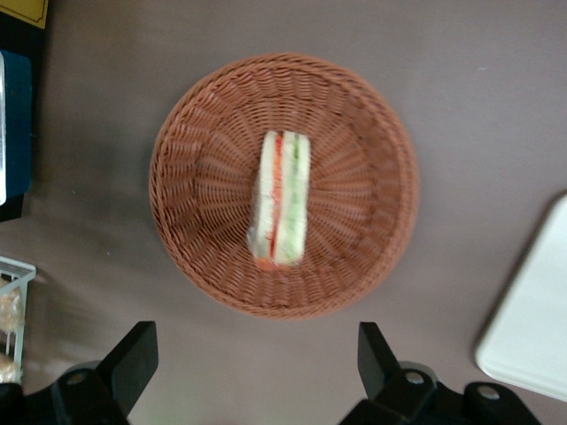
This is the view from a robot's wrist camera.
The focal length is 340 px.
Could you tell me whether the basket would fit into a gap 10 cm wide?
No
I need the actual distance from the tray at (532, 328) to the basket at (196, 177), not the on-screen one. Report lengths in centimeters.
About 46.7 cm
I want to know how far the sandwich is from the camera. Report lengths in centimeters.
About 34.1 cm
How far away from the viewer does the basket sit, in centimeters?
About 42.5 cm
